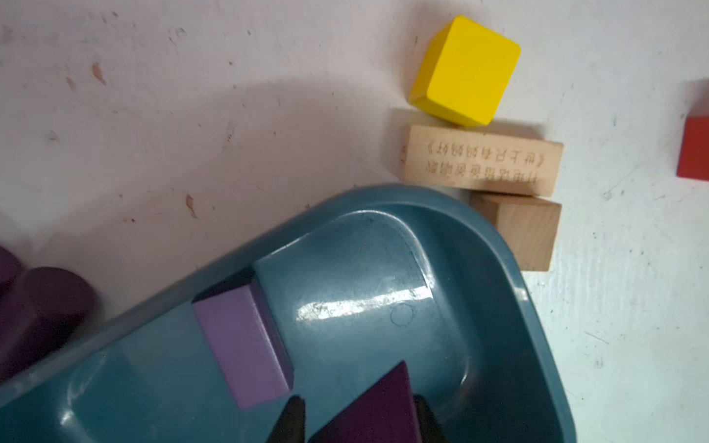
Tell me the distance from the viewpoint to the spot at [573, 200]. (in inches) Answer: 7.0 in, roughly.
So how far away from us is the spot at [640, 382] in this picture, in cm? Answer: Approximately 21.0 cm.
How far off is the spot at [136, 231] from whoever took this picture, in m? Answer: Close to 0.159 m.
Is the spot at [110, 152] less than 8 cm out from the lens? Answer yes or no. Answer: No.
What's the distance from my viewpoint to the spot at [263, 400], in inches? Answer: Its depth is about 6.6 in.
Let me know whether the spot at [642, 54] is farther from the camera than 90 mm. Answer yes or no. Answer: Yes.
